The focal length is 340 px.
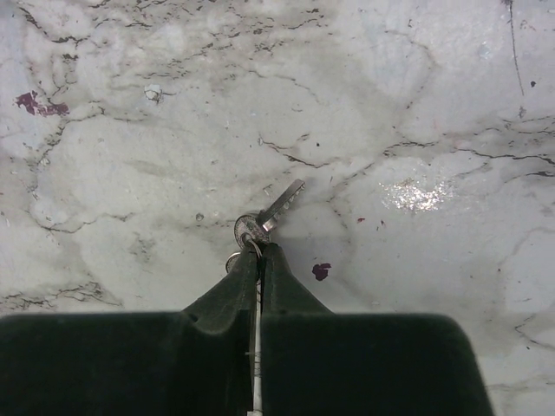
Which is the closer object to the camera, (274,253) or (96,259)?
(274,253)

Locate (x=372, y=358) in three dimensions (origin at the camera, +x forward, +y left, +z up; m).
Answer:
(0.031, -0.008, -0.014)

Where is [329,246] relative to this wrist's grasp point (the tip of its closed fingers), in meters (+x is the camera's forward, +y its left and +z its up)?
(0.001, -0.027, 0.004)

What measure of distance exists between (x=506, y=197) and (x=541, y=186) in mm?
12

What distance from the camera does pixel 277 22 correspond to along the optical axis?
4.88 inches

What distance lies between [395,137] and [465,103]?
0.027 metres

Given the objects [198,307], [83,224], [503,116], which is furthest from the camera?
[83,224]

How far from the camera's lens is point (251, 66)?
0.131 metres

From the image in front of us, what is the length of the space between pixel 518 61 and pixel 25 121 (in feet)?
0.665

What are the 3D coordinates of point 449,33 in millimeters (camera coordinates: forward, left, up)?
(116, -59, 61)

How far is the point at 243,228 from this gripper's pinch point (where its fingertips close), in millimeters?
16

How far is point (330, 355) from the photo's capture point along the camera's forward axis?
3.1 cm

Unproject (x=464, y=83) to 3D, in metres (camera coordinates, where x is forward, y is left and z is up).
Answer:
(0.121, -0.066, 0.046)

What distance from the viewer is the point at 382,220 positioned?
0.466 feet

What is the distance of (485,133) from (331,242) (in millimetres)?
72

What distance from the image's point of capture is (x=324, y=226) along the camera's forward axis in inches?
5.80

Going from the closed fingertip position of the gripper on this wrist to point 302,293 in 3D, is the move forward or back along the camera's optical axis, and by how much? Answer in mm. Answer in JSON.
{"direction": "back", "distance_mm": 57}

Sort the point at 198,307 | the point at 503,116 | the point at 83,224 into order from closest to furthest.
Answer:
1. the point at 198,307
2. the point at 503,116
3. the point at 83,224

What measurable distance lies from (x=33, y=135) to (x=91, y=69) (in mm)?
45

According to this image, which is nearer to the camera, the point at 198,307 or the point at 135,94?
the point at 198,307

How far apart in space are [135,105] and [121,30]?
2.9 centimetres

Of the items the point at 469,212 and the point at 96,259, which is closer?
the point at 469,212

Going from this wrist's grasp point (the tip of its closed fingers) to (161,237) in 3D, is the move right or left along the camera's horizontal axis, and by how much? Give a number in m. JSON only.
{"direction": "left", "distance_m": 0.051}

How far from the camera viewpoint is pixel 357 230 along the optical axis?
0.146 metres

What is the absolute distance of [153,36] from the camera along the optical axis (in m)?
0.133

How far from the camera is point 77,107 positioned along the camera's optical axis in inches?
5.81

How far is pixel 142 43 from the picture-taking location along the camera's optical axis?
13.4 centimetres
